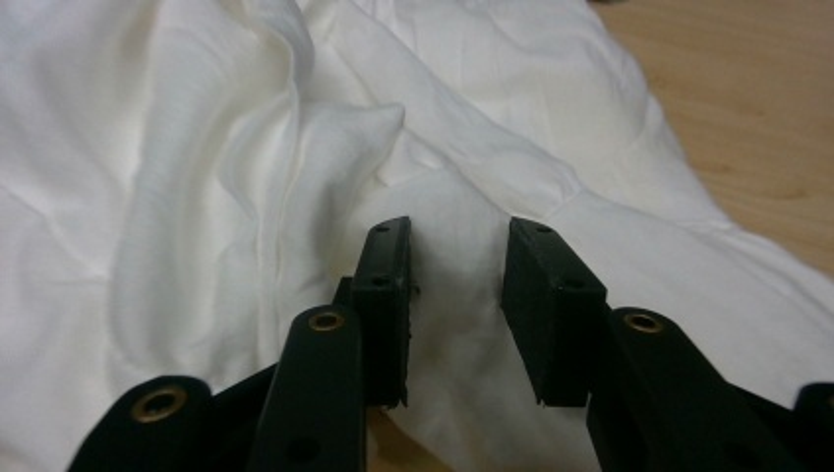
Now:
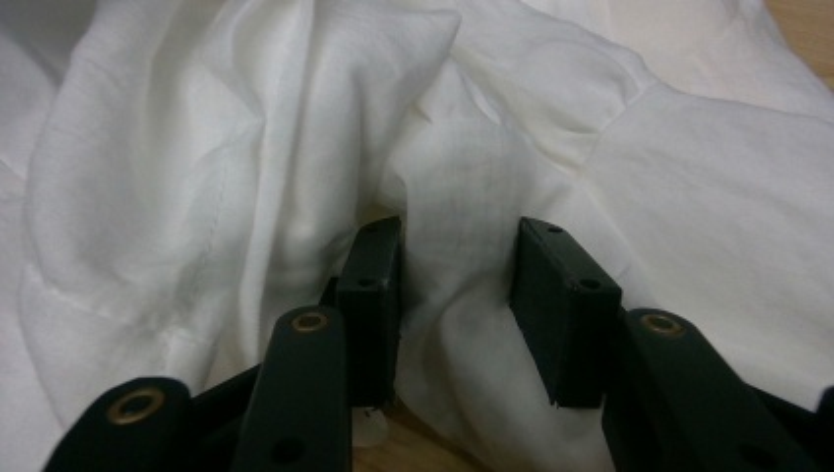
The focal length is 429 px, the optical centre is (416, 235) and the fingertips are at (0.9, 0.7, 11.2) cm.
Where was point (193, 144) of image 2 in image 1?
[213, 243]
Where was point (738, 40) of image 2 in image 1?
[642, 152]
